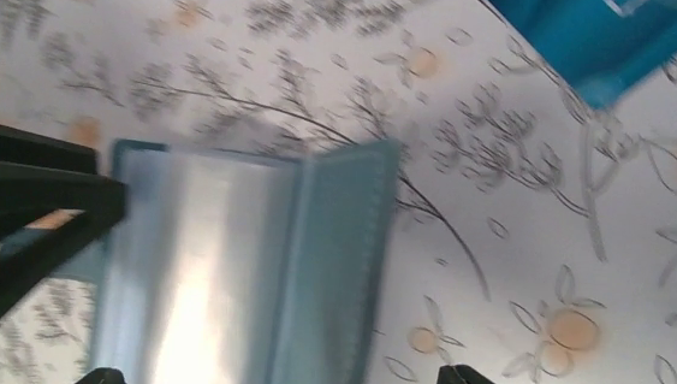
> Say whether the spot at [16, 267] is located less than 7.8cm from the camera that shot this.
no
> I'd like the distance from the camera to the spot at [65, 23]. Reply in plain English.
22.4cm or so.
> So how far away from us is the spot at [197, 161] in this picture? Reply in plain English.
About 17.0cm.
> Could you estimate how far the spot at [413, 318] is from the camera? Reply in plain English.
Close to 16.8cm.
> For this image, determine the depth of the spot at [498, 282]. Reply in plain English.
The spot at [498, 282] sits about 16.1cm away.
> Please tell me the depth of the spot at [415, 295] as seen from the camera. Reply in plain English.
About 16.8cm from the camera.
